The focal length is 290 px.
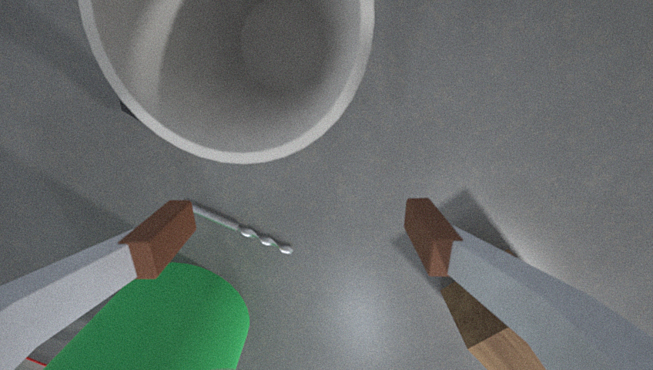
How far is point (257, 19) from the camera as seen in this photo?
0.138 meters

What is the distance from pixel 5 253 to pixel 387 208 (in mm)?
255

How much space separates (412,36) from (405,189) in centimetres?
8.0

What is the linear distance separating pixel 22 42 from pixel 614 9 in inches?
11.27

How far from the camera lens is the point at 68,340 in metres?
0.225

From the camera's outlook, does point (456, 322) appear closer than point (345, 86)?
No

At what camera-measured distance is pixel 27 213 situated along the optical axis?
18.5cm

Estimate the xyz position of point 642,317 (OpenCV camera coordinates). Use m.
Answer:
(0.217, 0.091, 0.201)

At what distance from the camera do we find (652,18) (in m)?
0.137

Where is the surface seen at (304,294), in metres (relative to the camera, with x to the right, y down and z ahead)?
(-0.015, 0.076, 0.202)

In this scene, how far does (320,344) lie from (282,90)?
18.1 cm

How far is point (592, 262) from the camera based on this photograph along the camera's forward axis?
186 millimetres

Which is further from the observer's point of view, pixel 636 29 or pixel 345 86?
pixel 636 29

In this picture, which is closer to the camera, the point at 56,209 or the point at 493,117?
the point at 493,117

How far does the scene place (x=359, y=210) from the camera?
177 millimetres

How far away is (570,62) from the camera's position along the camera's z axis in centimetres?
14.4

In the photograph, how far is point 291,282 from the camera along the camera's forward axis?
199mm
